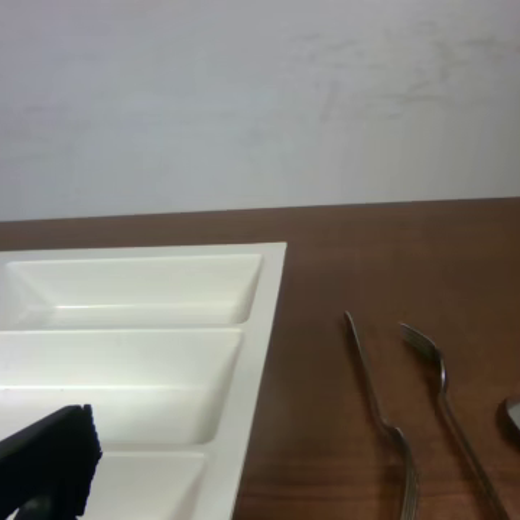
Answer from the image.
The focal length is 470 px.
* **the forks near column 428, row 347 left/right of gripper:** Right.
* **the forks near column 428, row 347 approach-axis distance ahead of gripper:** 23.0 cm.
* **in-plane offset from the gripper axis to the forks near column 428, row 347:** 8.6 cm to the right and 14.2 cm down.
